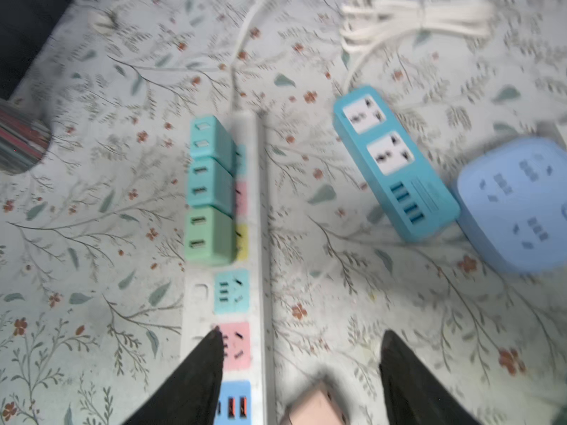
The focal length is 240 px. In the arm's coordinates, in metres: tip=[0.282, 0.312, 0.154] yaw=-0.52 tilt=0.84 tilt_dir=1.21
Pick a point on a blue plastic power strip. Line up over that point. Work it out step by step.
Blue plastic power strip: at (419, 204)
Where the gripper would land: (325, 318)
Offset right in the image: about 0.090 m
Offset up in the image: about 0.090 m
Image right, in the arm's axes = (cos(yaw), sin(yaw)) = (cos(-0.52), sin(-0.52)) = (0.868, -0.497)
Image up, in the arm's axes = (-sin(yaw), cos(yaw)) = (0.497, 0.868)
Move = offset right * image right + offset up * image up = 0.090 * (0.868, -0.497) + 0.090 * (0.497, 0.868) = (0.123, 0.033) m
New position = tip + move = (0.282, 0.312) + (0.123, 0.033) = (0.405, 0.345) m
Distance to move = sqrt(0.123^2 + 0.033^2) = 0.127 m
Already lined up (within 0.02 m)? 0.127 >= 0.02, so no
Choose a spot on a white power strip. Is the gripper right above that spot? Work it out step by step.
White power strip: at (242, 124)
Where the gripper would land: (325, 318)
Offset right in the image: about -0.084 m
Offset up in the image: about 0.191 m
Image right, in the arm's axes = (cos(yaw), sin(yaw)) = (cos(-0.52), sin(-0.52)) = (0.868, -0.497)
Image up, in the arm's axes = (-sin(yaw), cos(yaw)) = (0.497, 0.868)
Move = offset right * image right + offset up * image up = -0.084 * (0.868, -0.497) + 0.191 * (0.497, 0.868) = (0.022, 0.208) m
New position = tip + move = (0.282, 0.312) + (0.022, 0.208) = (0.304, 0.520) m
Distance to move = sqrt(0.022^2 + 0.208^2) = 0.209 m
Lined up (within 0.02 m)? 0.209 >= 0.02, so no
